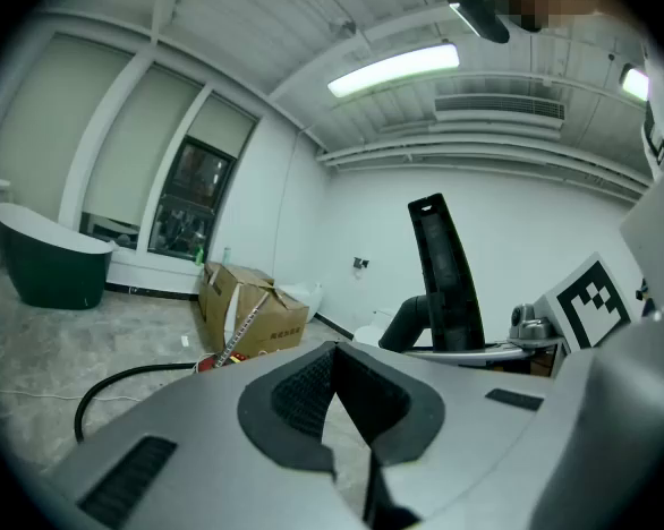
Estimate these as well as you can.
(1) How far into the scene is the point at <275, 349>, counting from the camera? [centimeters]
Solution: 143.7
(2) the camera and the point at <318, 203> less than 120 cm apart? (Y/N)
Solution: N
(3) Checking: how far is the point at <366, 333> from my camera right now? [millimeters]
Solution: 1459
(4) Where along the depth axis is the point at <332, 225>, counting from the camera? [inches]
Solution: 105.2
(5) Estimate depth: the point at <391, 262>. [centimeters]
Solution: 205.3
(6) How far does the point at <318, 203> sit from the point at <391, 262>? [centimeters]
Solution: 159.8
